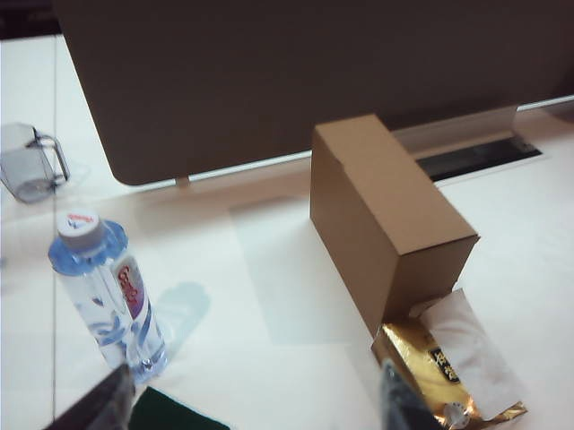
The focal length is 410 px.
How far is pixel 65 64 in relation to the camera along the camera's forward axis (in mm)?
1017

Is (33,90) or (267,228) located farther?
(33,90)

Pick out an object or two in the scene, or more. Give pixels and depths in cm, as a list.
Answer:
- sponge (175, 414): 42.0 cm

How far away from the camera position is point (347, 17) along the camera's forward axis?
586 millimetres

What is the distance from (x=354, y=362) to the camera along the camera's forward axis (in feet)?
1.630

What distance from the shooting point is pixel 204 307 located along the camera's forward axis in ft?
1.784

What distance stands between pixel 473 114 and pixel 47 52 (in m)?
1.058

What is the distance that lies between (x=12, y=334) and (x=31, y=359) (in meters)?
0.049

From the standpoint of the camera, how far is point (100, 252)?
331mm

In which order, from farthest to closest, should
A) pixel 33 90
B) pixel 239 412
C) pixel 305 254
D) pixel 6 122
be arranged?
pixel 33 90
pixel 6 122
pixel 305 254
pixel 239 412

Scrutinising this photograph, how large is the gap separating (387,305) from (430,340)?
0.059 m

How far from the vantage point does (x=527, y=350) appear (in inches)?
20.24

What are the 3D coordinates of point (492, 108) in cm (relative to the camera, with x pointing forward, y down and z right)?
(83.5, -21.9, 40.4)

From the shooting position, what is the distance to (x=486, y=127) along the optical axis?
843mm

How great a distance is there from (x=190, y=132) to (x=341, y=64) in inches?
10.13

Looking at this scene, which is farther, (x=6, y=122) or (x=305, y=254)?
(x=6, y=122)

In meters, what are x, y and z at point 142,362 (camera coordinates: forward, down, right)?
(0.449, 0.161, -0.167)

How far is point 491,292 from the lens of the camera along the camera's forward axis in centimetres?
57.6
